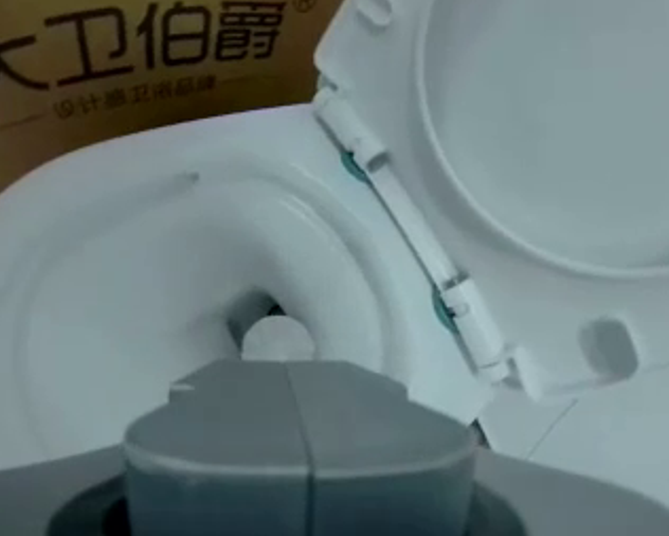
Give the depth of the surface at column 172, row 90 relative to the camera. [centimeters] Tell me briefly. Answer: Roughly 30.4 cm.
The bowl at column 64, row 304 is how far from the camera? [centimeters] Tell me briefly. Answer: 22.1 cm, roughly.
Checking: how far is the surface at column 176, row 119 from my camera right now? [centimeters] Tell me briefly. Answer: Somewhere near 34.5 cm.
